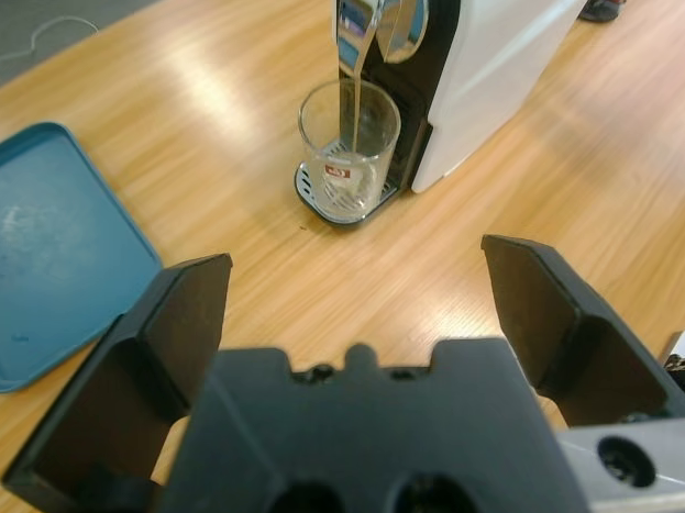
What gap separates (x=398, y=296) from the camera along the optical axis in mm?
301

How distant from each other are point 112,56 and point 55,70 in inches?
2.59

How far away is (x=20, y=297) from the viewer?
0.939 feet

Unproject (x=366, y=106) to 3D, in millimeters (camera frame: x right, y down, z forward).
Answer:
(19, -119, 266)

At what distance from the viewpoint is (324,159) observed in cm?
22.9

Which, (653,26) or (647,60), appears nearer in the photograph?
(647,60)

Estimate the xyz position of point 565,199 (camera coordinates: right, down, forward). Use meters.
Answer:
(0.241, -0.062, 0.349)

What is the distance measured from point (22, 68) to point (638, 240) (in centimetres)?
214.0

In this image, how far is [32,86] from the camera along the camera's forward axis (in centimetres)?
37.8

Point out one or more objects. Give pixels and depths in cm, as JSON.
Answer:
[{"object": "thin pale stream", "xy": [357, 97], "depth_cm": 24.1}]

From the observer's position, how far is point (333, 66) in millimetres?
407

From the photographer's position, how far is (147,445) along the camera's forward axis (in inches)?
2.98

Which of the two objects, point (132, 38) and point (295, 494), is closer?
point (295, 494)

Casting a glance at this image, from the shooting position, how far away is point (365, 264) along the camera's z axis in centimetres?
31.3

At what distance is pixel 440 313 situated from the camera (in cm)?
29.6

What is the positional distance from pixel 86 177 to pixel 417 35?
0.332 meters

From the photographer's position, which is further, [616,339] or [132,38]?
[132,38]

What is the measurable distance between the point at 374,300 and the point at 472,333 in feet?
0.309
